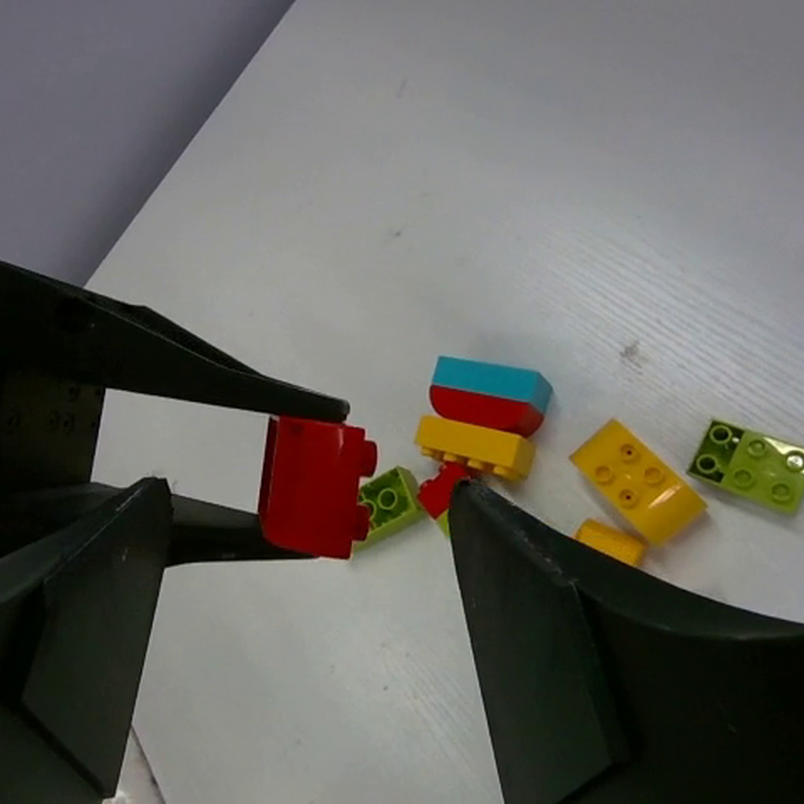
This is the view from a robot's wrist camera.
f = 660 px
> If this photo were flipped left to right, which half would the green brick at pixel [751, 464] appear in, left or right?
Left
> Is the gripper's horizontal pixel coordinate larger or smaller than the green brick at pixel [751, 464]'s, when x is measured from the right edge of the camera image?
Larger
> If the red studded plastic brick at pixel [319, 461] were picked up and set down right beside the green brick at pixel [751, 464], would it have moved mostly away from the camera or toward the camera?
Away from the camera
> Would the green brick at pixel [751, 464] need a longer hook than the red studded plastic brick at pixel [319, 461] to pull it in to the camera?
Yes
